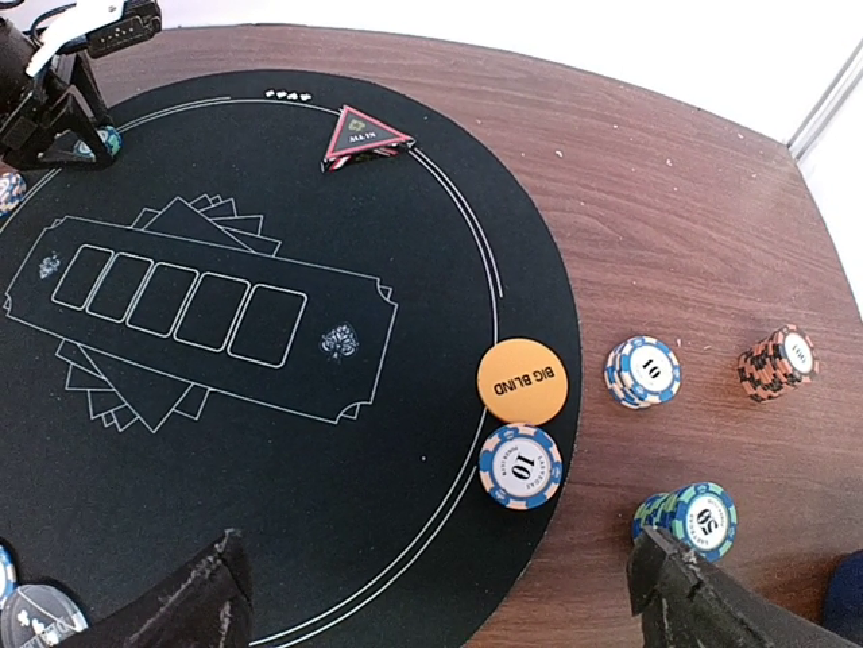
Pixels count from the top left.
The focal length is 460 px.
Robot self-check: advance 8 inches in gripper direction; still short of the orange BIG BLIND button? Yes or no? no
